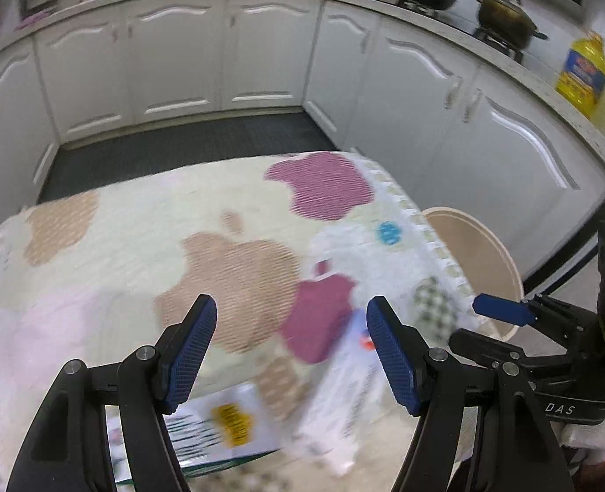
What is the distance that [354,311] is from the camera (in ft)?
0.755

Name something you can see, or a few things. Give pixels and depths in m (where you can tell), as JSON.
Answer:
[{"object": "bin", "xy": [483, 256], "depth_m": 0.463}, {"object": "cloth-covered table", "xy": [129, 256], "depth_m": 0.217}, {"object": "dark floor", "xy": [190, 146], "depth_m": 1.106}, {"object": "yellow oil bottle", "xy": [584, 72]}]

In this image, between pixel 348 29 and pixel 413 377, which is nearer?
pixel 413 377

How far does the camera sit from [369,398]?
0.168 m

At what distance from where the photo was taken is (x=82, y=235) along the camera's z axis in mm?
216

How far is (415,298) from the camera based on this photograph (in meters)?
0.249

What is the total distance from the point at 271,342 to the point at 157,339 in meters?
0.092

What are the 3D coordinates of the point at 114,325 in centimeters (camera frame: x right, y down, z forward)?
(-15.5, 6.8, 17.7)

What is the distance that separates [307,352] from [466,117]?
2.343 ft

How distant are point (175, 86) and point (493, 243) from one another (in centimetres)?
137.3

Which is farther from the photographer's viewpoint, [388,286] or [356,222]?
[356,222]

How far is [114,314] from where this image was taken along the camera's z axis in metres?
0.183

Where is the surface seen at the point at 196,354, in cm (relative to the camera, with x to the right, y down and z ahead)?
(-3.8, 4.0, 8.8)

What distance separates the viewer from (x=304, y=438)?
0.471 ft

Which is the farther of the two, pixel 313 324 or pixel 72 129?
pixel 72 129

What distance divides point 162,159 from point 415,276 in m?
1.134

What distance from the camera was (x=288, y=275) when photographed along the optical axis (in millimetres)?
240

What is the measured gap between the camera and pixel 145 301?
19.7 cm
